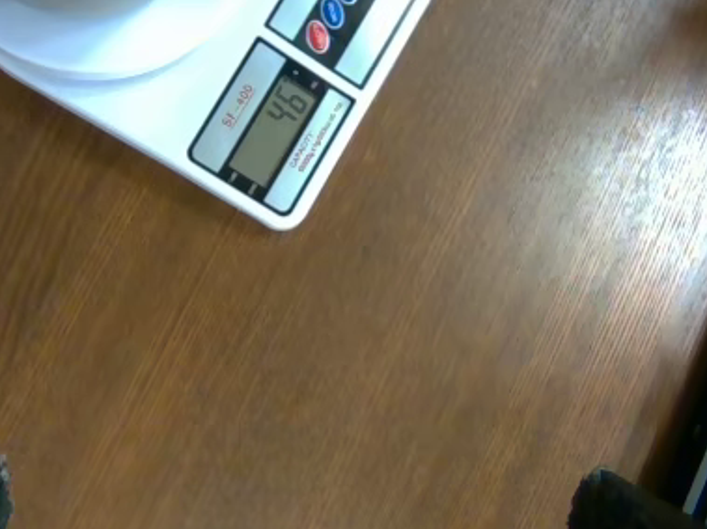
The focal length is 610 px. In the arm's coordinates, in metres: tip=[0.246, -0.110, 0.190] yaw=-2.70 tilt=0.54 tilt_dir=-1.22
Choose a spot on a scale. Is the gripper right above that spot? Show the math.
Scale: at (226, 71)
Where the gripper would land: (275, 387)
Error right in the image: about -0.024 m
Error up in the image: about 0.148 m
Image right, in the arm's axes = (cos(yaw), sin(yaw)) = (cos(-2.70), sin(-2.70)) = (-0.904, -0.427)
Image up, in the arm's axes = (-sin(yaw), cos(yaw)) = (0.427, -0.904)
Move = error right * image right + error up * image up = -0.024 * (-0.904, -0.427) + 0.148 * (0.427, -0.904) = (0.085, -0.124) m
Goal = tip + move = (0.246, -0.110) + (0.085, -0.124) = (0.331, -0.234) m
Distance to move = sqrt(0.085^2 + (-0.124)^2) = 0.150 m
Lined up (within 0.02 m)? 0.150 >= 0.02, so no
